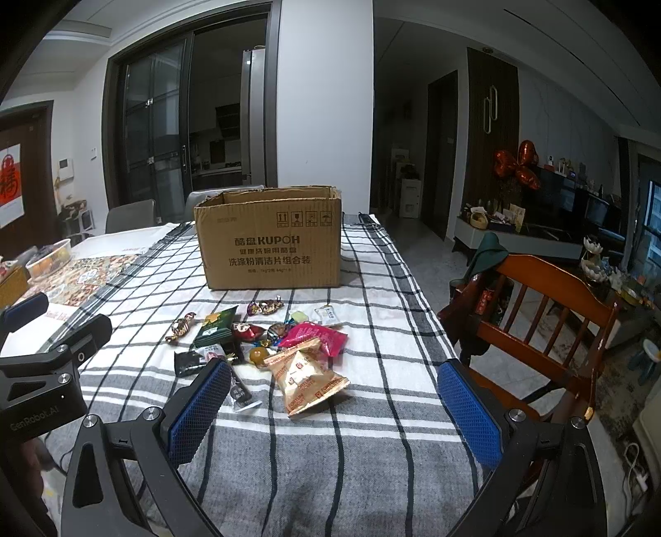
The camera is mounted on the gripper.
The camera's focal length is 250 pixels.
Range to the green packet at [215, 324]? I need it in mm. 293 mm, roughly.
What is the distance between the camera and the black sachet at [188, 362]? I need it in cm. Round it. 26 cm from the camera.
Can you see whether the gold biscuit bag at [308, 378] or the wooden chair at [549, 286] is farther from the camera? The farther one is the wooden chair.
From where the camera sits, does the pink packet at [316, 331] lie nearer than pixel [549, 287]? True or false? True.
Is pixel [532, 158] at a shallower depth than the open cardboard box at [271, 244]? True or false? False.
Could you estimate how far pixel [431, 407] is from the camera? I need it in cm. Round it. Somewhere near 23 cm.
